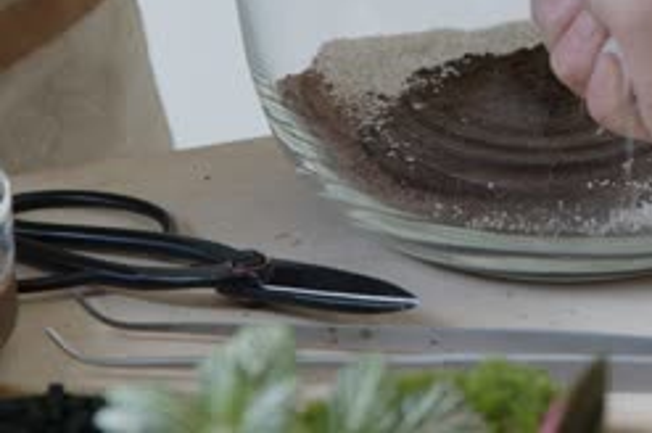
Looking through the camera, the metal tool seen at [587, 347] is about 100.2cm away.
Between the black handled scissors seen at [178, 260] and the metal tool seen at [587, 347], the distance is 15.0cm.
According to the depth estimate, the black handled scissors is 106.3cm from the camera.
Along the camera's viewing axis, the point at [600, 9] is 100.8cm out.
